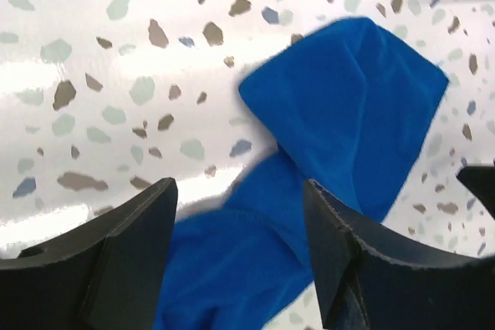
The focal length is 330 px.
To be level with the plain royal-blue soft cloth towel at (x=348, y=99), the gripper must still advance 12 cm.
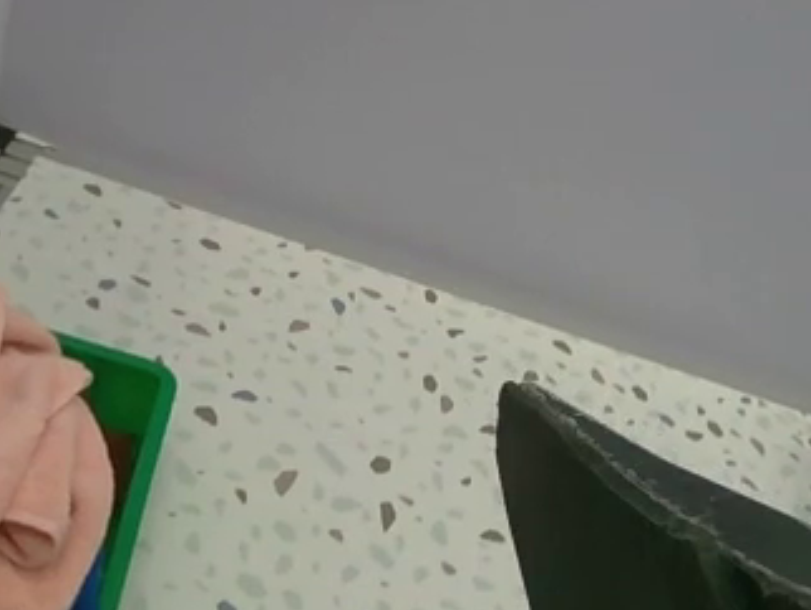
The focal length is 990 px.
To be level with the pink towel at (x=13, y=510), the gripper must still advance 12 cm.
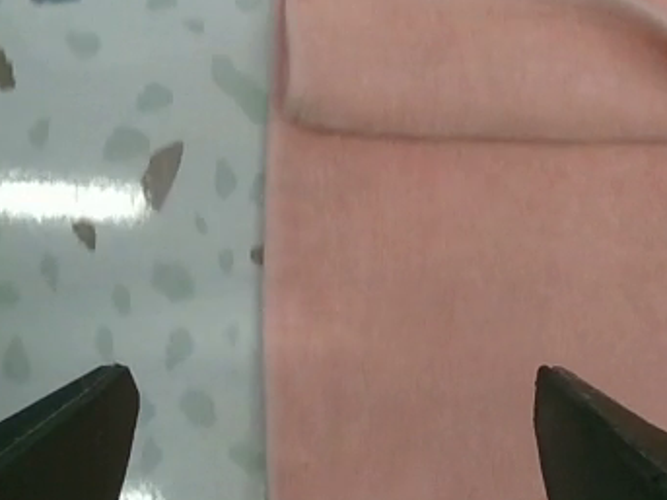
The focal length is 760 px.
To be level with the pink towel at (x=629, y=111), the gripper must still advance 18 cm.
